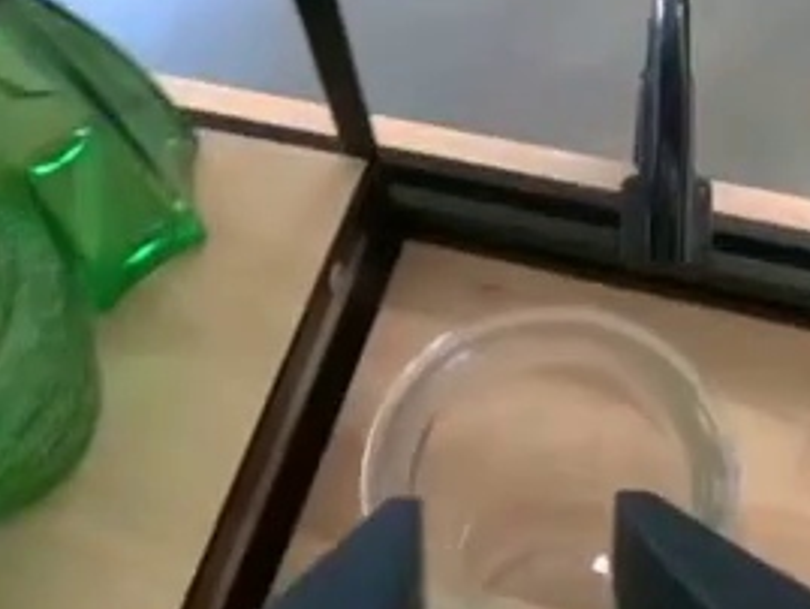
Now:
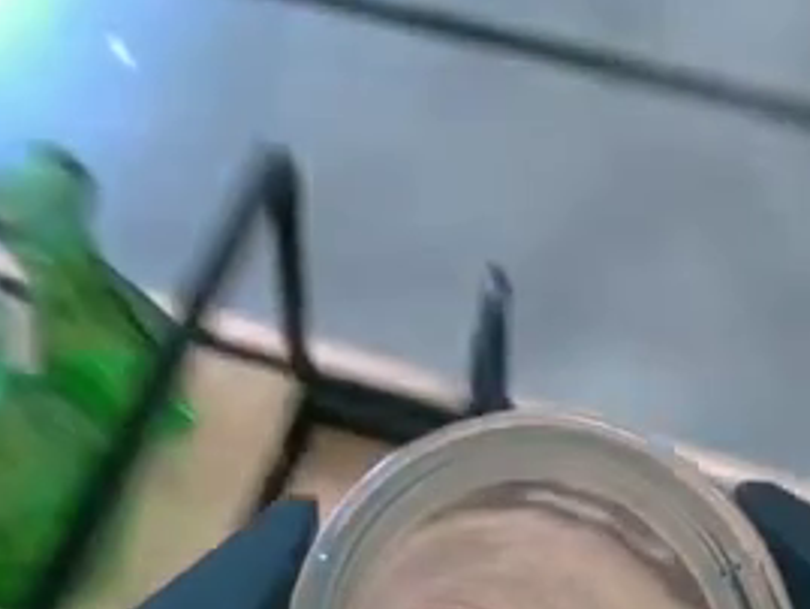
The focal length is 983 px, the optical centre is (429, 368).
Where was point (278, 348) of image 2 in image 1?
[322, 120]
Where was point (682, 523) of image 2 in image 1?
moved
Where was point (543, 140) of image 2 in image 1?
out of view
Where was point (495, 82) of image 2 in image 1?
out of view
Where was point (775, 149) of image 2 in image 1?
out of view
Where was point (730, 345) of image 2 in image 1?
out of view
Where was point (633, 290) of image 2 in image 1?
out of view
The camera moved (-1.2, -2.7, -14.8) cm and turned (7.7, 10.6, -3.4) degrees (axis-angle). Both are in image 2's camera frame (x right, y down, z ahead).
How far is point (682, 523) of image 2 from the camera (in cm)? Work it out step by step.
In image 1: it moved, so can't triangulate
Depth: about 9.4 cm
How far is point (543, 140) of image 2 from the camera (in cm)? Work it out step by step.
In image 1: out of view, so can't triangulate
Depth: about 177.3 cm
